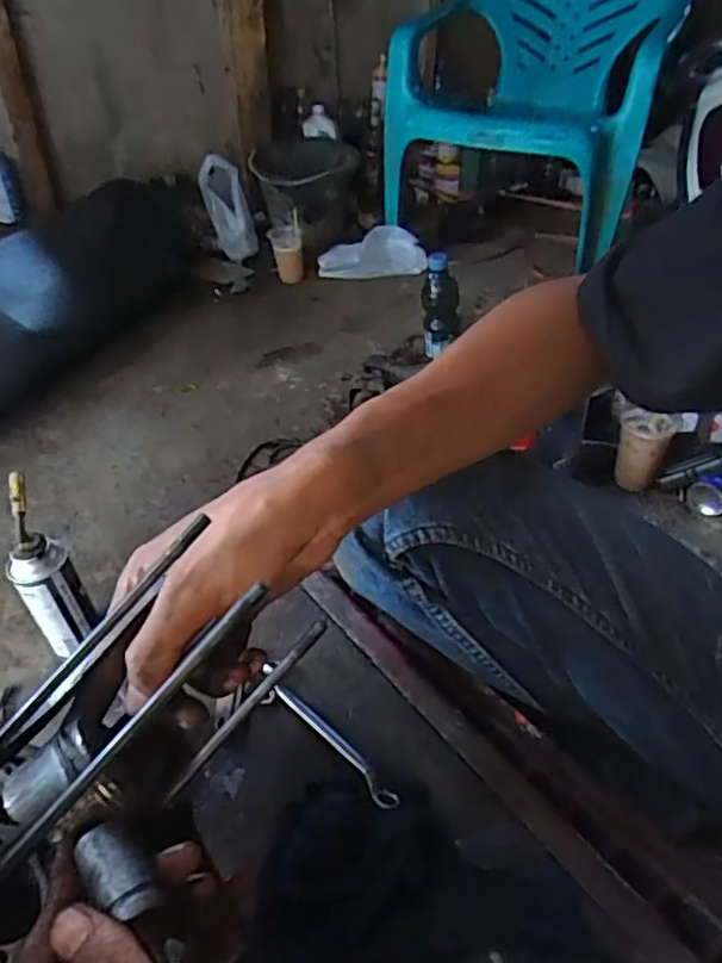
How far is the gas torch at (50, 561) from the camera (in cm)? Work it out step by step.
Opposite edges: (8, 481), (94, 627)
Physical span ≈ 20.6 cm
Apparent span = √((94 - 8)² + (627 - 481)²) = 169 px
Focal length ≈ 660 px
Depth = focal length · physical span / apparent span = 660 · 20.6 / 169 = 80.4 cm
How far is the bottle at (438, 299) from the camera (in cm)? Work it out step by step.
Opposite edges: (433, 252), (439, 354)
Physical span ≈ 18.1 cm
Apparent span = √((439 - 433)² + (354 - 252)²) = 102 px
Depth = focal length · physical span / apparent span = 660 · 18.1 / 102 = 117.1 cm
